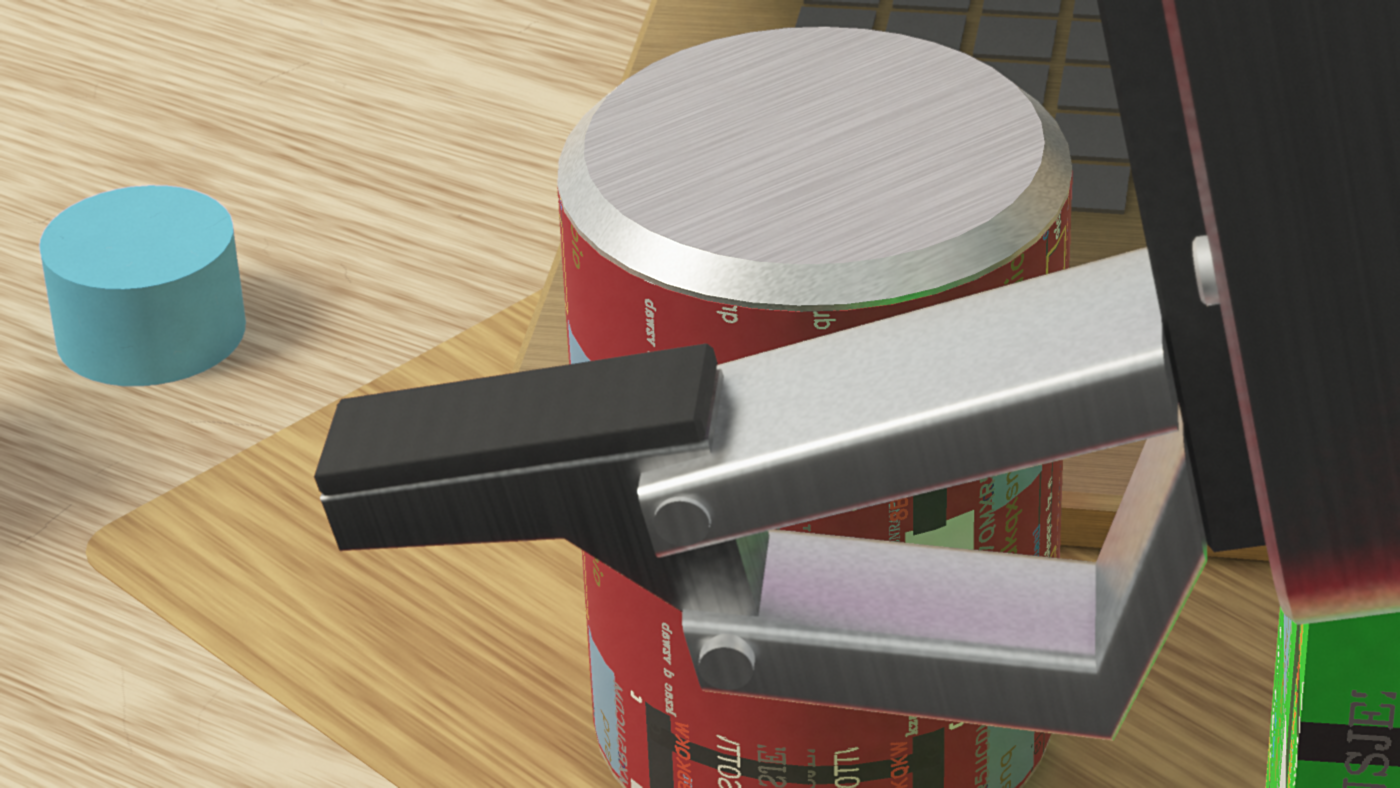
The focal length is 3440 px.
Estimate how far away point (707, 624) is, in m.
0.283
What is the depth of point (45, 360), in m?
0.651
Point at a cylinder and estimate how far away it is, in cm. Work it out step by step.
Position in the image: (143, 285)
Endpoints: (48, 301), (238, 270)
Apparent size = sqrt((238 - 48)**2 + (301 - 270)**2) = 193 px
Real size ~ 3.6 cm
Distance = focal length * real size / apparent size = 3440 * 3.6 / 193 = 64.2 cm
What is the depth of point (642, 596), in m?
0.509
